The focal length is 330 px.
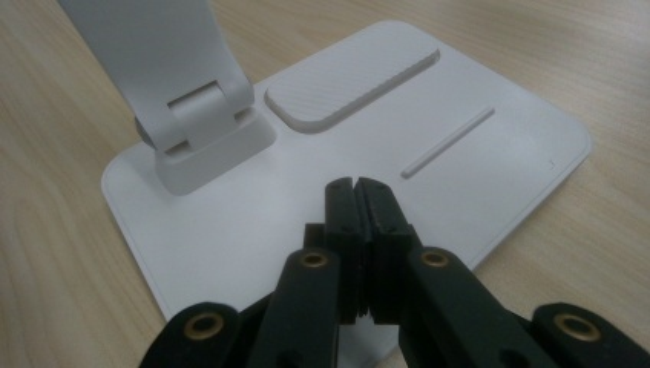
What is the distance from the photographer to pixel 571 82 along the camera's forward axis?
0.575 feet

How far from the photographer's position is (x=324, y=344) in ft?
0.158

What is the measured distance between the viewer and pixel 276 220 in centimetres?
11.7

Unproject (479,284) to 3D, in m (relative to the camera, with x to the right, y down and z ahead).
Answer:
(0.028, 0.018, 0.061)

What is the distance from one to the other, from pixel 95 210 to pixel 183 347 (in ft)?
0.398

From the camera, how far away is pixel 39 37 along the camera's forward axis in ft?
0.764

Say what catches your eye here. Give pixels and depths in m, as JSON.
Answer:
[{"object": "hinge", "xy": [203, 128], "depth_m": 0.115}]

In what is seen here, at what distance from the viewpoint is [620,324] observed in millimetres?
105

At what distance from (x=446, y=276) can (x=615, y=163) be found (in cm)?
13.2

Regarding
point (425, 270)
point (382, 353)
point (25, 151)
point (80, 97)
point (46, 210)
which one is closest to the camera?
point (425, 270)

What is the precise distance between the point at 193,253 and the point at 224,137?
0.043 meters

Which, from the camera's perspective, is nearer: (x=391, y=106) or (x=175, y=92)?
(x=175, y=92)

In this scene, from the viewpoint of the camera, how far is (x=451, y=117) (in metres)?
0.141

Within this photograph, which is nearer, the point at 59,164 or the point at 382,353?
the point at 382,353

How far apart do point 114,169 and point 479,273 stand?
14.4 centimetres

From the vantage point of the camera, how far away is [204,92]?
0.370 feet

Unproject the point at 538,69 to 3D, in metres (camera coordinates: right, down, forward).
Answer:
(0.119, -0.063, 0.183)

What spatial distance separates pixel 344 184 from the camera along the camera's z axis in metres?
0.096
